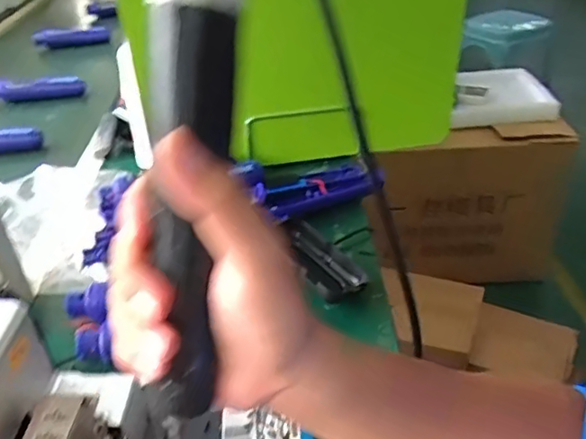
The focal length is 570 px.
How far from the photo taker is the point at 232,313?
0.791ft

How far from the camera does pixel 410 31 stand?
1.201 meters

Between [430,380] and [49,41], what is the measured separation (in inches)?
48.09

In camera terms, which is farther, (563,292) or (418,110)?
(563,292)

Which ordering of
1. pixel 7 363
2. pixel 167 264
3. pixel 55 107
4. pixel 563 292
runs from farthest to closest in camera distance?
pixel 563 292 > pixel 55 107 > pixel 7 363 > pixel 167 264

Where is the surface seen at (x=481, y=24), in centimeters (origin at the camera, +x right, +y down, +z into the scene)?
(61.0, -63.2, 188.4)

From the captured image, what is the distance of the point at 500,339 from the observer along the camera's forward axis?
1.238m

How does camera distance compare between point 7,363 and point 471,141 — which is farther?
point 471,141

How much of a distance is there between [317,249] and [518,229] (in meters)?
1.065

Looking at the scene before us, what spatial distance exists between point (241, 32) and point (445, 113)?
23.93 inches

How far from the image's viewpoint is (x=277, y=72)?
764mm

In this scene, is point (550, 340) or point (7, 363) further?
point (550, 340)

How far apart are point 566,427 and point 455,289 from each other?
3.172ft

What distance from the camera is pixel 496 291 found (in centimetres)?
158.1

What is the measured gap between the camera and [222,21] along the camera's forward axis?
0.762 feet

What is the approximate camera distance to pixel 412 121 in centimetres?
124.4

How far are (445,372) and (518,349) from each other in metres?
1.001

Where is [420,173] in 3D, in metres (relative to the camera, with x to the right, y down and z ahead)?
(0.311, -0.113, 1.409)

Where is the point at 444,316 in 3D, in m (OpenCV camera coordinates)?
(0.332, 0.213, 1.274)

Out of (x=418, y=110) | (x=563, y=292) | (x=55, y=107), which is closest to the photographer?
(x=55, y=107)

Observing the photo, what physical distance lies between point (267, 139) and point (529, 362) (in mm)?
815

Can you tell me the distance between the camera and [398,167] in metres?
1.406

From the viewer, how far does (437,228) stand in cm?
150.2
